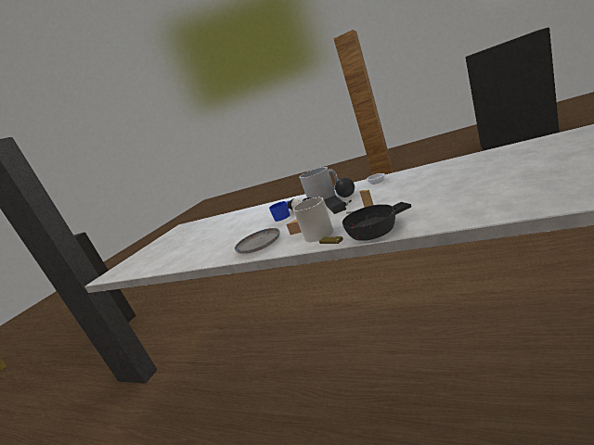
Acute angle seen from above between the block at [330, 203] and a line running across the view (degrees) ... 82 degrees
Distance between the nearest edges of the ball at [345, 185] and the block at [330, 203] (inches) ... 0.5 inches
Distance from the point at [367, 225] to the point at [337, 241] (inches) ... 3.5 inches
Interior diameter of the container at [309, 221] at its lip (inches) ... 3.0 inches
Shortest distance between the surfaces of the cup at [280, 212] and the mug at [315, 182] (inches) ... 2.8 inches
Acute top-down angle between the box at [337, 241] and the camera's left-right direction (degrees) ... 39 degrees
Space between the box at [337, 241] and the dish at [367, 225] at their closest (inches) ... 0.6 inches
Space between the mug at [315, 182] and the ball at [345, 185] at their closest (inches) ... 0.4 inches
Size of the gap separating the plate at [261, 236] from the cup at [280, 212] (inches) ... 3.6 inches
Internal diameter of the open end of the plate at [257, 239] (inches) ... 5.2 inches
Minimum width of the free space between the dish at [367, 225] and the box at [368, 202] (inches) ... 2.3 inches
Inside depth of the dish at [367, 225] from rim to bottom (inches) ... 1.2 inches
